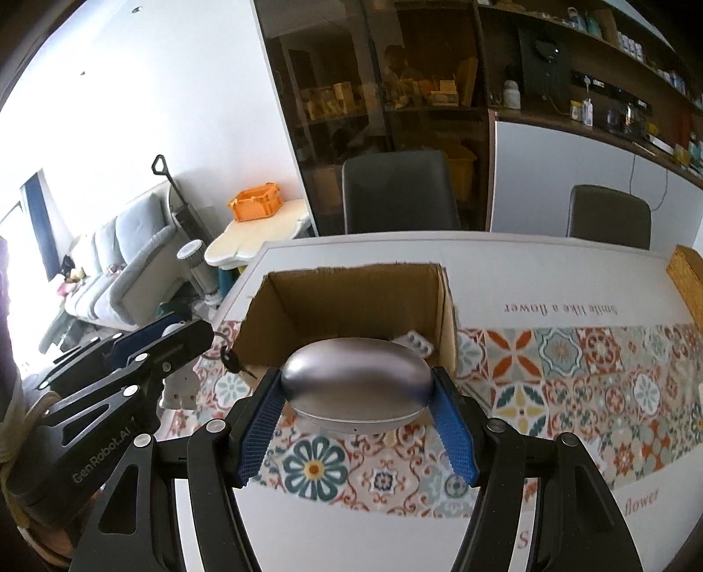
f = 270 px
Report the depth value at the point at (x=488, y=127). 81.5 cm
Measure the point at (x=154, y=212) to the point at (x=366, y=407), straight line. 226.0 cm
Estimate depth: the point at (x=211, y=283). 153.0 cm
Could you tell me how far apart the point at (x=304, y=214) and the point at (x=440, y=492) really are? 139.4 cm
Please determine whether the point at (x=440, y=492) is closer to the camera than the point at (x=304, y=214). yes
